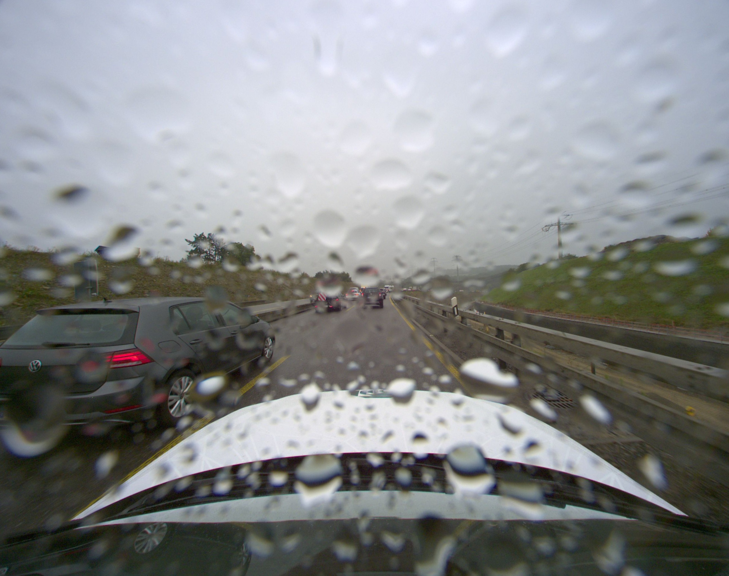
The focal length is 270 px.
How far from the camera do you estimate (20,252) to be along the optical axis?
2022 centimetres

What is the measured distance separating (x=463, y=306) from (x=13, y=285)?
25.8 m

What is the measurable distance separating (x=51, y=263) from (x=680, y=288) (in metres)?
84.1

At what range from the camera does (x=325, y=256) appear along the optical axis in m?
17.2

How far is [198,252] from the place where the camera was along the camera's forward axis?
227 feet

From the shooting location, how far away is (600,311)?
196ft

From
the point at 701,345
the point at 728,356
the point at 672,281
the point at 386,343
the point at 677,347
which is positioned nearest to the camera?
the point at 386,343

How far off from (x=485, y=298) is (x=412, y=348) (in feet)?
7.02

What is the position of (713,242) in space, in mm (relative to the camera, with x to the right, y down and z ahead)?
(72658, -9194, 57572)

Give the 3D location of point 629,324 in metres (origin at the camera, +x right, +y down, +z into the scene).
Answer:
(44.26, 6.36, 46.38)

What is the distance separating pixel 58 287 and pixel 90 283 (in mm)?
7150

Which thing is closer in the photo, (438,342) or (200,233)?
(438,342)

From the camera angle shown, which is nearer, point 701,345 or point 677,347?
point 701,345

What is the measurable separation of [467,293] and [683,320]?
57288 mm

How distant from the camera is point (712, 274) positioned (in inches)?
1824

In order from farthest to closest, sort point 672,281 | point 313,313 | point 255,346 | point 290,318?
point 672,281 > point 313,313 > point 290,318 > point 255,346

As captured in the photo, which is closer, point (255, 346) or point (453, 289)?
point (255, 346)

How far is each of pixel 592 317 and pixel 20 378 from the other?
77.9 m

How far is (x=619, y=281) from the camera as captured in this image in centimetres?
6668

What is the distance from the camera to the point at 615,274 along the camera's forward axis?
71.2 metres

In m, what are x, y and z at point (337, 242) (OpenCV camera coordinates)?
(-2.04, -2.74, 17.09)

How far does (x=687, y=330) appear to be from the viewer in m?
40.2

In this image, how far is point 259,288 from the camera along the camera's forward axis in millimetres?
48326
